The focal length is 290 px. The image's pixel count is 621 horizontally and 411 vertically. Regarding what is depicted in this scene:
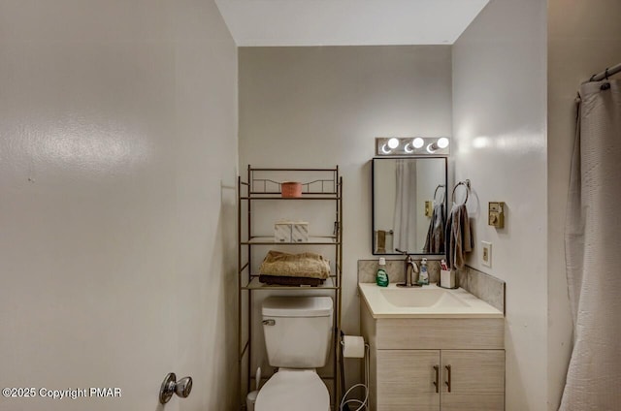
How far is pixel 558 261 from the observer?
3.84 feet

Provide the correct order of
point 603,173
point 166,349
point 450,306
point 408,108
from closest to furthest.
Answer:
point 166,349
point 603,173
point 450,306
point 408,108

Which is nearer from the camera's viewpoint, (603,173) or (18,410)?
(18,410)

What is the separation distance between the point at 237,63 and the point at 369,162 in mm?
1111

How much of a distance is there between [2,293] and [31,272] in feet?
0.15

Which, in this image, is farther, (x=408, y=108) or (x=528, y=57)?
(x=408, y=108)

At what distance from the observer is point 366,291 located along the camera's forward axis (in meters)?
1.84

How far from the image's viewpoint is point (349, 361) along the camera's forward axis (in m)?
1.99

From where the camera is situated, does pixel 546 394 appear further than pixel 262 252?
No

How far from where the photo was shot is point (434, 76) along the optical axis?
1.99m

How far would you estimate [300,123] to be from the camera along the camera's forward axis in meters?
1.99

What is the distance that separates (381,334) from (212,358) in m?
0.84

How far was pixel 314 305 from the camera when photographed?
5.85ft

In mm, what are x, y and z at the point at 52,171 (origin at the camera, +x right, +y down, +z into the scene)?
(-430, -57, 488)

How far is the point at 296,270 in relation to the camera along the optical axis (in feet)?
5.43

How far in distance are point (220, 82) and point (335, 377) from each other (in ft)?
6.02

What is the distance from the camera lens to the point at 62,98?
0.51 m

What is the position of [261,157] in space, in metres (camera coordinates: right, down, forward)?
(-0.33, -0.33, 1.99)

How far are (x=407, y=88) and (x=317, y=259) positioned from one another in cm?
130

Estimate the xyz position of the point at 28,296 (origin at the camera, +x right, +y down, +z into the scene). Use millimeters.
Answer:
(-431, 139, 448)

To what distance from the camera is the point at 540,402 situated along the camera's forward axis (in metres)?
1.21

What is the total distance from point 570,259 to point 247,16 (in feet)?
6.43

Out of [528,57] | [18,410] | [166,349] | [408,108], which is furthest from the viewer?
[408,108]
